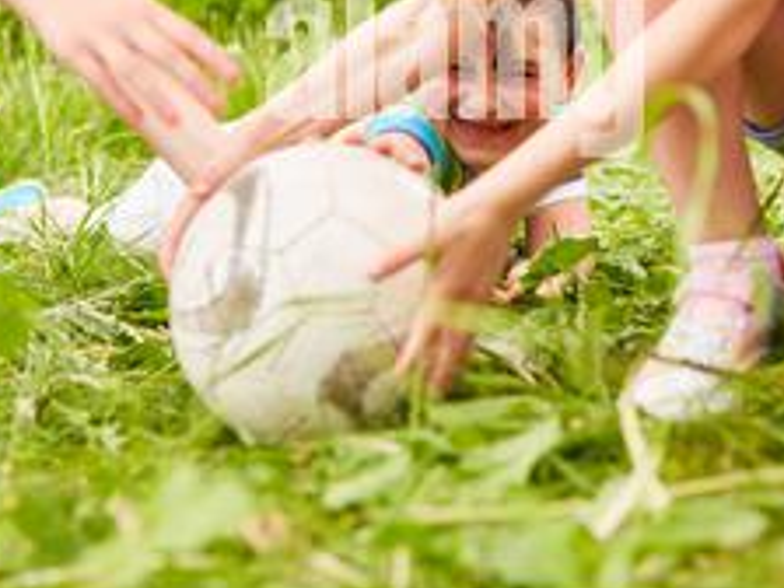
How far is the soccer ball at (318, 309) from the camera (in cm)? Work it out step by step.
Endpoints: (302, 143), (302, 438)
Real size ≈ 31.2 cm
Size in pixels = 438 − 143 = 295 px
Focal length ≈ 1970 px
Depth = focal length × real size ÷ size in pixels = 1970 × 31.2 ÷ 295 = 208.4 cm
